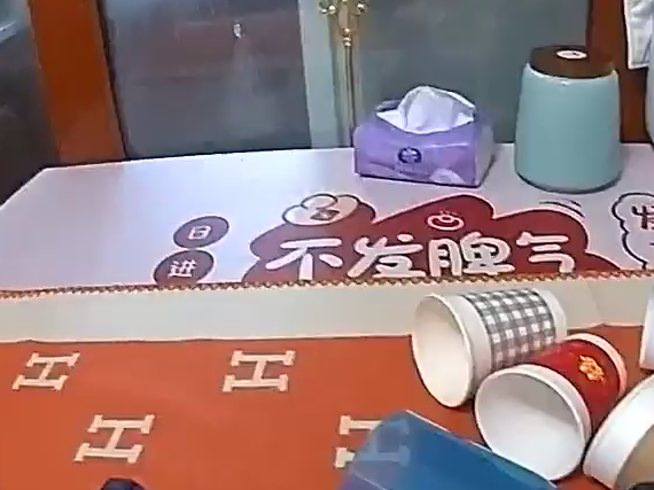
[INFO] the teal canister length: 15.3 cm
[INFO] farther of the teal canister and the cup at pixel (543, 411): the teal canister
